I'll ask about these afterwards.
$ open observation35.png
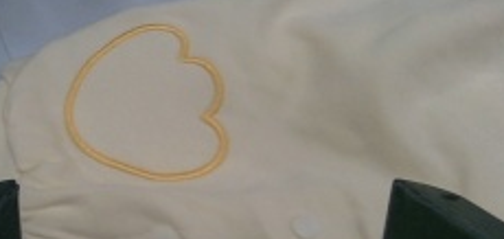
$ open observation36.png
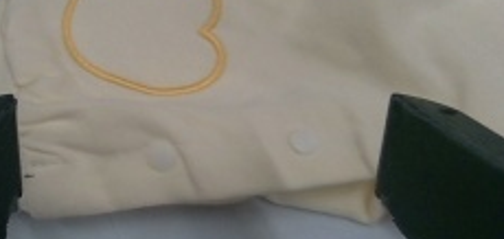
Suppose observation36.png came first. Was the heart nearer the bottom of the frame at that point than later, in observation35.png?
no
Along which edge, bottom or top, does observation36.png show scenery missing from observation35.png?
bottom
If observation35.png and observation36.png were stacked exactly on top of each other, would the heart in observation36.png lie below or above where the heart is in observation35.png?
above
